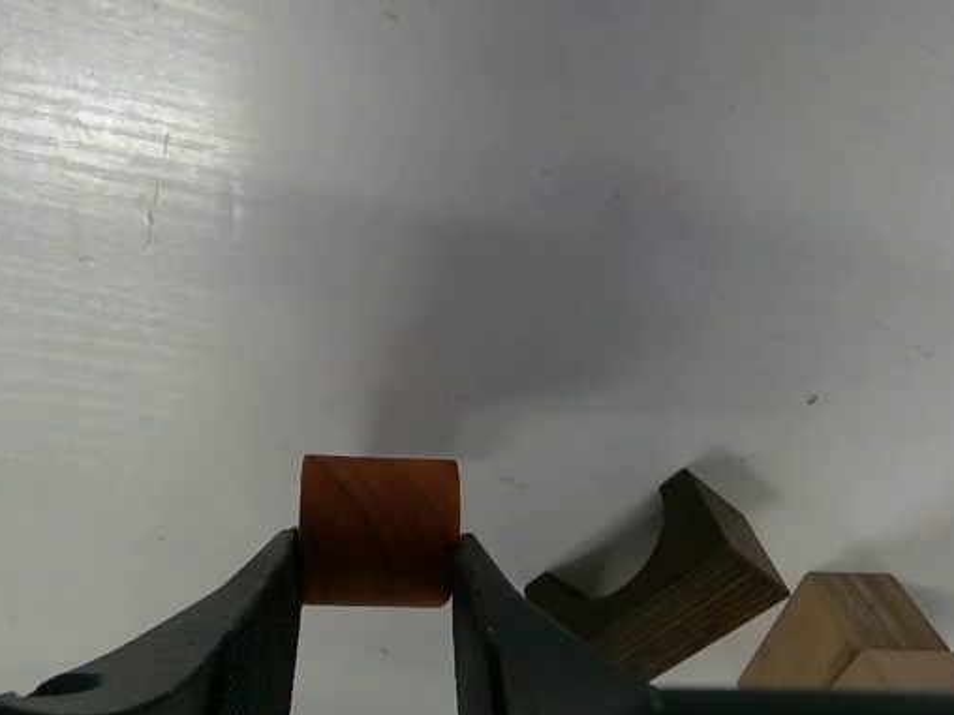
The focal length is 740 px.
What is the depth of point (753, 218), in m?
0.152
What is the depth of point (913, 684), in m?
0.191
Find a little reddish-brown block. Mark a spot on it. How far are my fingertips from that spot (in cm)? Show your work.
Where the fingertips would meet: at (377, 542), depth: about 14.9 cm
Little reddish-brown block: at (380, 503), depth: about 13.9 cm
Ahead = object depth - fingertip depth = 13.9 - 14.9 = -1.0 cm
Right of the fingertips: about 0.1 cm
Down from the fingertips: about -0.8 cm
Total distance = sqrt(ahead^2 + right^2 + down^2) = sqrt((-1.0)^2 + 0.1^2 + (-0.8)^2) = 1.3 cm
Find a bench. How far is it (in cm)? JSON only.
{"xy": [34, 282], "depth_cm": 15.2}
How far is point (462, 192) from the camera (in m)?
0.145
